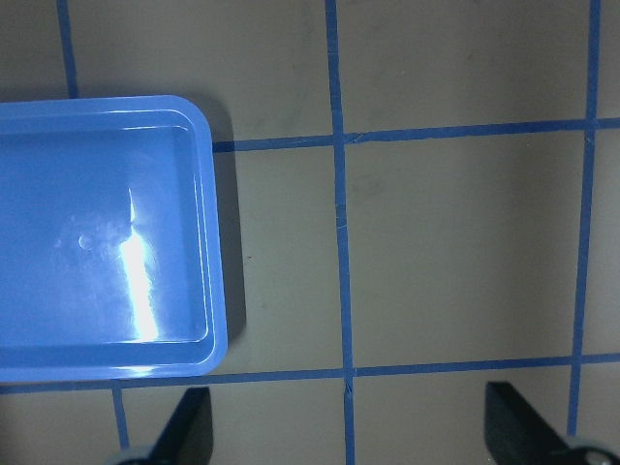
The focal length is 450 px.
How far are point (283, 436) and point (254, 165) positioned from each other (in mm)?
292

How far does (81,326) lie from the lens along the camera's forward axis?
1.516 feet

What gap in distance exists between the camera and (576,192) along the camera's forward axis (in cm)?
43.6

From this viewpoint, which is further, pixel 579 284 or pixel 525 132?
pixel 579 284

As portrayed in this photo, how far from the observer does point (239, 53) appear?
412 millimetres

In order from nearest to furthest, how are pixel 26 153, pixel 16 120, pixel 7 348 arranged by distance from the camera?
pixel 16 120 → pixel 26 153 → pixel 7 348

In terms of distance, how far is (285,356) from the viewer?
470mm

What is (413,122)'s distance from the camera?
1.390 feet

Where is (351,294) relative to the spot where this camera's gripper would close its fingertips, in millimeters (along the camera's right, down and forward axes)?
(28, 6, 296)

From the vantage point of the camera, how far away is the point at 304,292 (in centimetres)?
45.6

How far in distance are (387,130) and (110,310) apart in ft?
1.08

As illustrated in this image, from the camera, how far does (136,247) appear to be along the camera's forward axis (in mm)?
446

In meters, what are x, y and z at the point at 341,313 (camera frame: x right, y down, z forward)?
(0.030, 0.083, 0.460)

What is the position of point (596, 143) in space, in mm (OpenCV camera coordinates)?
(270, -84, 427)

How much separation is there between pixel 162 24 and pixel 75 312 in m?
0.29

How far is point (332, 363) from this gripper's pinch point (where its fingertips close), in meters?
0.32

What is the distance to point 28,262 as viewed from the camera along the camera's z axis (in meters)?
0.45

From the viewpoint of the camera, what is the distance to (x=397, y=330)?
0.46 m

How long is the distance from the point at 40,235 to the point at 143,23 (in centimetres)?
22.8

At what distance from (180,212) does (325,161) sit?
0.488 feet

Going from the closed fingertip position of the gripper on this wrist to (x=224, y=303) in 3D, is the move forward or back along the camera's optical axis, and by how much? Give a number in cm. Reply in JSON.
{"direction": "forward", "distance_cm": 26.4}

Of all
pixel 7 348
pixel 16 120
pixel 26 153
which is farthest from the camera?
pixel 7 348

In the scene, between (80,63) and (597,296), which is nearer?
(80,63)

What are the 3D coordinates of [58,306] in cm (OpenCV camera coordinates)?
(-25.8, 7.5, 45.8)

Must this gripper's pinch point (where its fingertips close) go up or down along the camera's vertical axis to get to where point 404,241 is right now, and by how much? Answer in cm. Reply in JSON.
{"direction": "up", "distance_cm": 4.9}

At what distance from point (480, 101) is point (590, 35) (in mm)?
113

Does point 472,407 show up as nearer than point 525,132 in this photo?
No
